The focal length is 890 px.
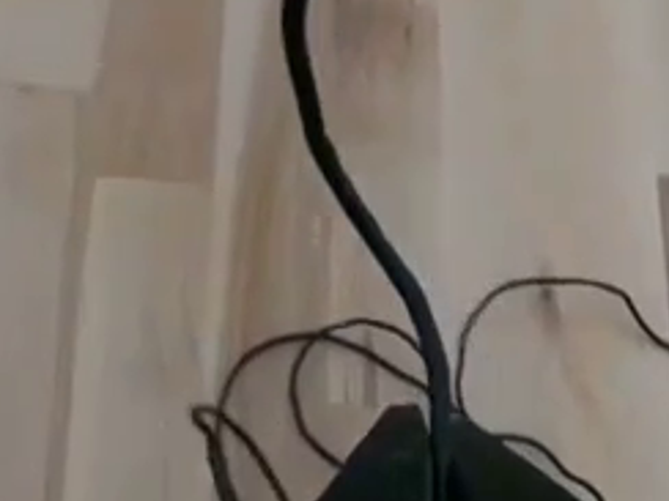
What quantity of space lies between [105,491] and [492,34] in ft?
0.776

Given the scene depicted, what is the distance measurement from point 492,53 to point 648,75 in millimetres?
69

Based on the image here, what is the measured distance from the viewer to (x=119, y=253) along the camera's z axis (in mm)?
321

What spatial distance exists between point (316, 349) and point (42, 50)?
0.155 m

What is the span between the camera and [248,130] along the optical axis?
34.5 centimetres

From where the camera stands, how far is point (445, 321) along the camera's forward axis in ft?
1.083

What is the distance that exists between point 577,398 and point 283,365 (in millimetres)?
109

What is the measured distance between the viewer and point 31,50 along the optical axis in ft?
1.127

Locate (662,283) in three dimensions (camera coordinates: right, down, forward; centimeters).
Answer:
(12.9, 1.3, 34.6)

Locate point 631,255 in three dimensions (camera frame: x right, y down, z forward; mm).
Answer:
(117, 3, 349)

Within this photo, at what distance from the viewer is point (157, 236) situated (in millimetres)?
325

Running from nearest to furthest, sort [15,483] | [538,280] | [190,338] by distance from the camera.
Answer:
[15,483] < [190,338] < [538,280]

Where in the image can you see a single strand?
(412, 370)

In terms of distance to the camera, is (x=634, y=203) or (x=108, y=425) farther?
(x=634, y=203)

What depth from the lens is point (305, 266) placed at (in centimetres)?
32.9

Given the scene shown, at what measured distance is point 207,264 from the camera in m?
0.324

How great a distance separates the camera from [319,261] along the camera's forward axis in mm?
331

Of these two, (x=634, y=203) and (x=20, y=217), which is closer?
(x=20, y=217)
